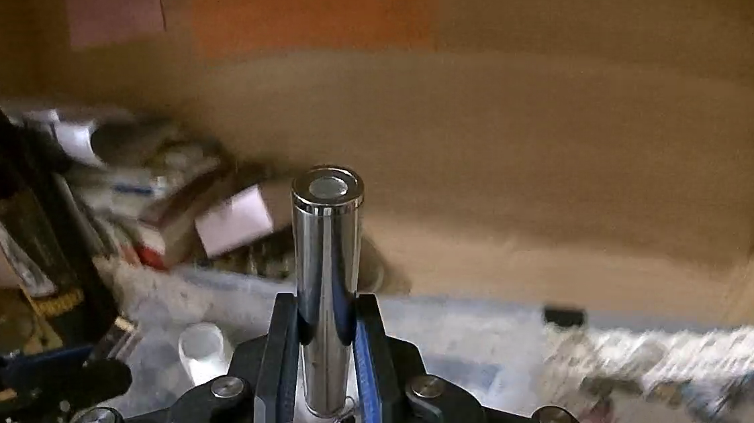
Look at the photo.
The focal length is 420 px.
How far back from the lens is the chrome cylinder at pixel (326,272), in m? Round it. 0.10 metres
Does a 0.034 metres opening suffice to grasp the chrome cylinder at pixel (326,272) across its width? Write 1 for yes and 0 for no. 1
